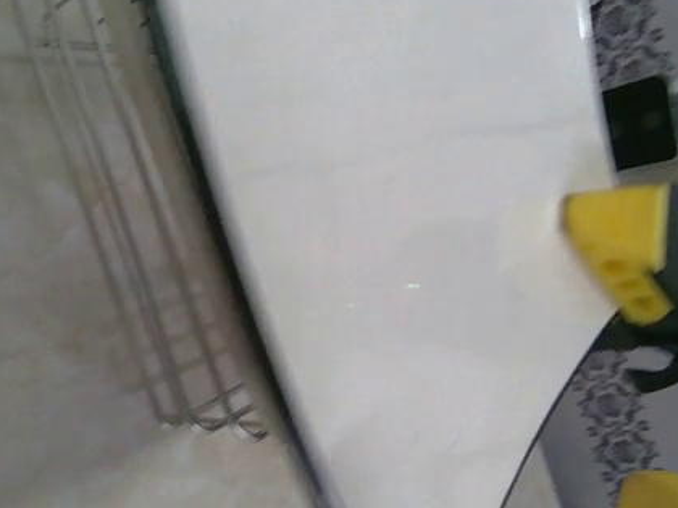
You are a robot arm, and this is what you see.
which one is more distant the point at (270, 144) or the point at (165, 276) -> The point at (165, 276) is further.
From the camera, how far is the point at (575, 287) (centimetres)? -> That's 24.6 centimetres.
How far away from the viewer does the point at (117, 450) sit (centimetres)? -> 29.7 centimetres from the camera.
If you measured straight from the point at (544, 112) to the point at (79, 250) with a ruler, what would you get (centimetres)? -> Best guess: 22.3 centimetres.
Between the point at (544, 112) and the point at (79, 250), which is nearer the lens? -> Should be the point at (544, 112).
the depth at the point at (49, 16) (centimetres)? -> Looks like 33.1 centimetres.
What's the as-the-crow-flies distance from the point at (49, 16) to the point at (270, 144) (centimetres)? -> I get 27.8 centimetres.
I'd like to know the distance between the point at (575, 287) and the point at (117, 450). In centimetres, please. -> approx 21.9 centimetres
